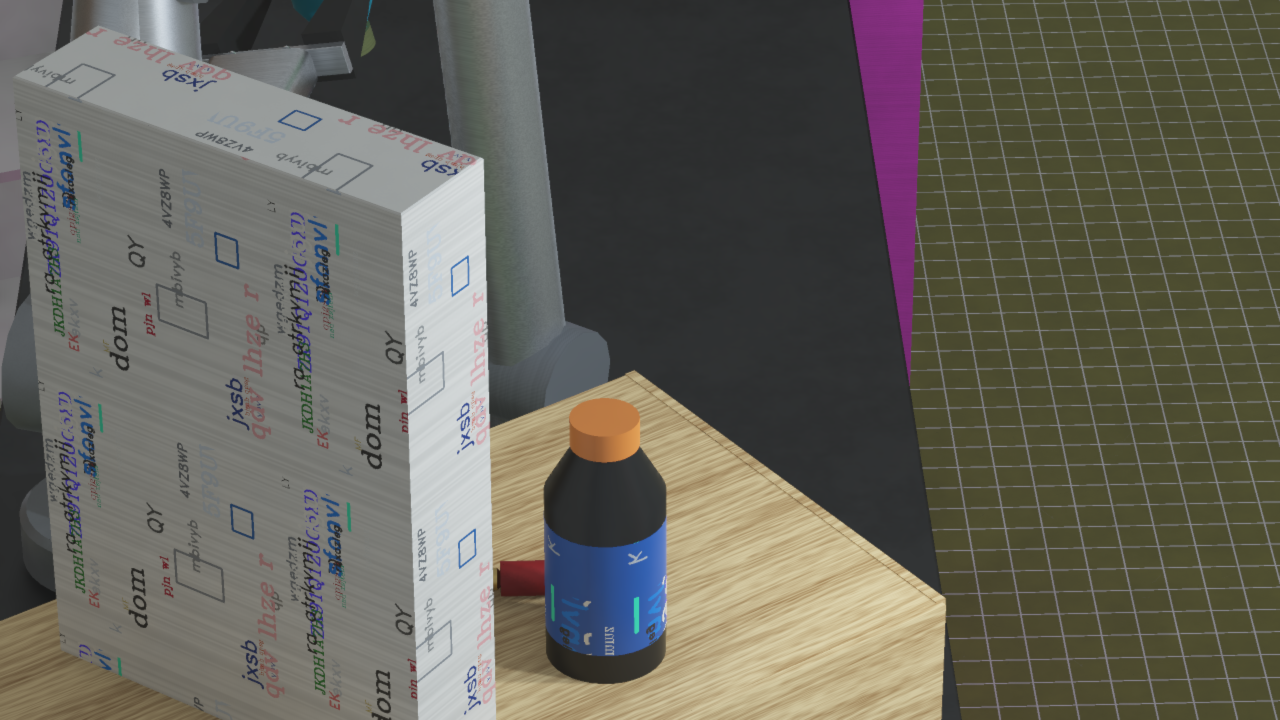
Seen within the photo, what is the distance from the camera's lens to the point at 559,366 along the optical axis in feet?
8.255

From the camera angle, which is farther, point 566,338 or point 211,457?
point 566,338

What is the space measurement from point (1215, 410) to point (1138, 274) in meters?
0.243

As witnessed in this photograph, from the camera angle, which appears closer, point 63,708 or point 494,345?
point 63,708

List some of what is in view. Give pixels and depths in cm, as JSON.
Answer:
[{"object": "bottle", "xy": [605, 550], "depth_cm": 195.4}]

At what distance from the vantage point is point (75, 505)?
1961 millimetres

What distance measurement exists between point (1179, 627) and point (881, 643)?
189.5 centimetres

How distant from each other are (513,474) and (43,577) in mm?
512

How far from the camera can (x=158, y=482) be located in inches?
75.68

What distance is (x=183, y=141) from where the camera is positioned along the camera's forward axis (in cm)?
181.8

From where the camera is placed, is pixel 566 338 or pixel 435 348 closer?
pixel 435 348

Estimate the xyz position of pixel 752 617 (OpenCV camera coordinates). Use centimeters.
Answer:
(5.0, 11.4, 203.4)

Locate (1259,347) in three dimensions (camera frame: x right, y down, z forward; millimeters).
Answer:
(573, -12, 4262)

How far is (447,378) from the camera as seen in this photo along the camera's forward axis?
1.831m

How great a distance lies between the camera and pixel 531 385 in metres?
2.517

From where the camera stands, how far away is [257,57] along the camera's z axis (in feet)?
8.722

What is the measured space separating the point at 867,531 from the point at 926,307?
1721 mm

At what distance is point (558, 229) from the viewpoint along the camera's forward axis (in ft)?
9.506
